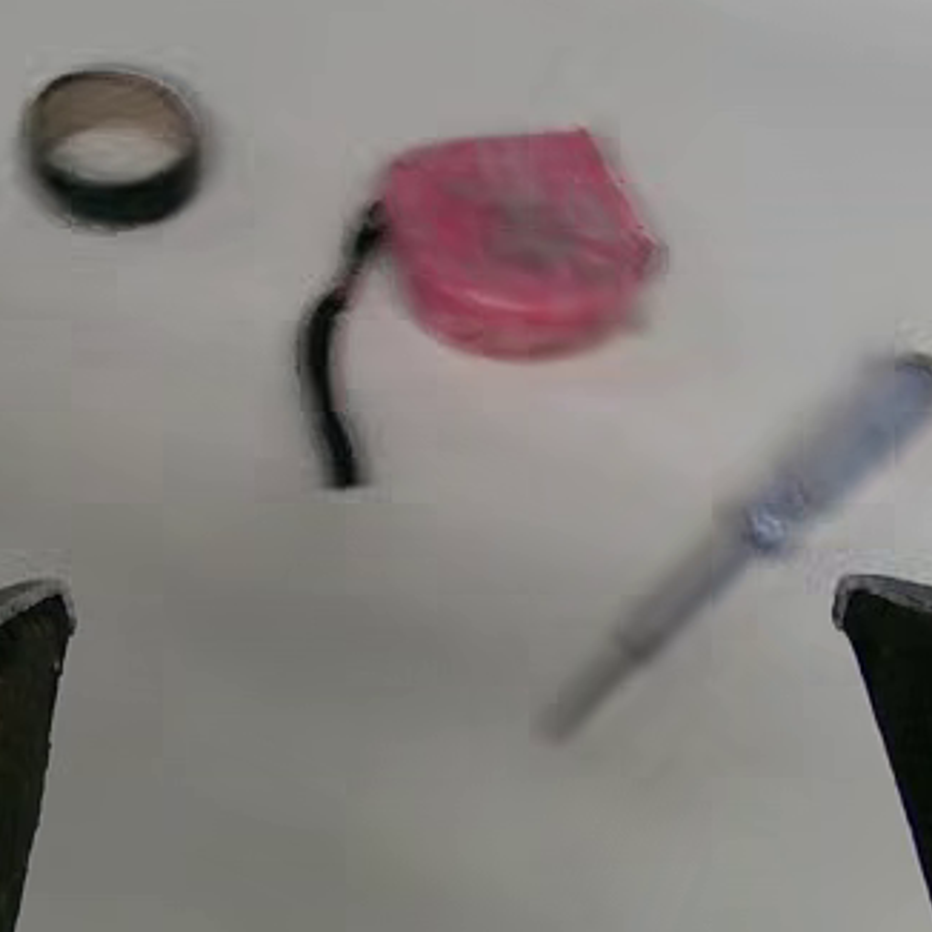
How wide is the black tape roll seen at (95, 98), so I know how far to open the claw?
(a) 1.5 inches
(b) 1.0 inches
(a)
